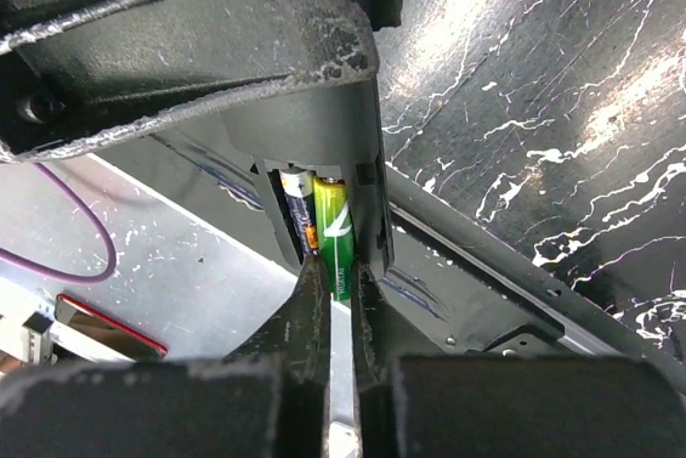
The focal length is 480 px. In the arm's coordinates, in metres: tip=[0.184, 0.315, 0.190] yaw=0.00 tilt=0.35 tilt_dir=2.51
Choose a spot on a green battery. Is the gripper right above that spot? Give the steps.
Green battery: pixel (332, 205)
Spot straight below the gripper: (436, 63)
Error right in the picture ≈ -0.003 m
Error up in the picture ≈ 0.030 m (as if seen from straight overhead; perspective puts the point's pixel below the landing spot)
Picture right, in the arm's axes = (cos(yaw), sin(yaw)) = (cos(0.00), sin(0.00)) = (1.000, 0.000)
Picture up, in the arm's axes = (-sin(yaw), cos(yaw)) = (0.000, 1.000)
Move = error right × picture right + error up × picture up = -0.003 × (1.000, 0.000) + 0.030 × (0.000, 1.000) = (-0.003, 0.030) m
Target = tip + move = (0.184, 0.315) + (-0.003, 0.030) = (0.181, 0.345) m
Length of the move = √((-0.003)² + 0.030²) = 0.030 m
Lined up (within 0.02 m)? 0.030 ≥ 0.02, so no
